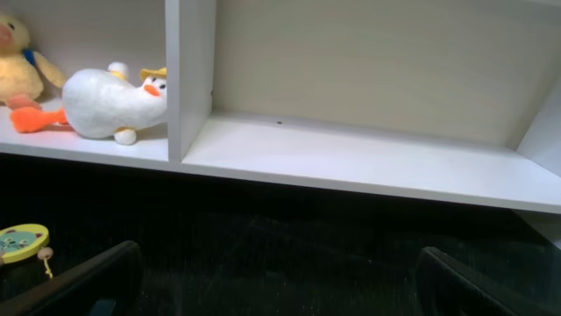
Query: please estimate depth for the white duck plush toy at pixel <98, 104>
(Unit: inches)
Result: 11.6 inches
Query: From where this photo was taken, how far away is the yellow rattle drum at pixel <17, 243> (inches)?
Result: 11.0 inches
